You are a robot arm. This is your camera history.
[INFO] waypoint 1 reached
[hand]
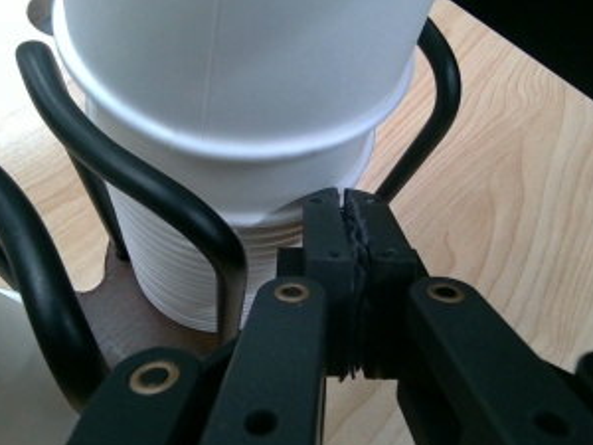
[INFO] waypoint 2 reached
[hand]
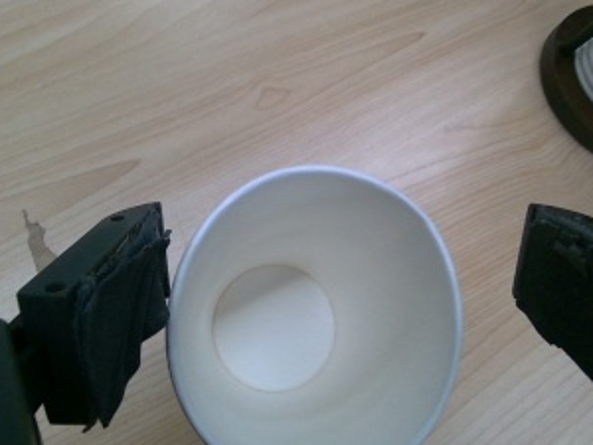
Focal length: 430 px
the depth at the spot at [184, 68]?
21.6 cm
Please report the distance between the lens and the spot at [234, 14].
23.0 cm
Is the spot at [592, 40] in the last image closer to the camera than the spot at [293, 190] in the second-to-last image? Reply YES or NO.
NO
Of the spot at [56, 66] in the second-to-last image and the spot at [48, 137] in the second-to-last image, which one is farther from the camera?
the spot at [48, 137] in the second-to-last image
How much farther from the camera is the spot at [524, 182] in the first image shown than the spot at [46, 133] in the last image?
7.5 cm
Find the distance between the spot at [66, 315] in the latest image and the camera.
6.2 cm
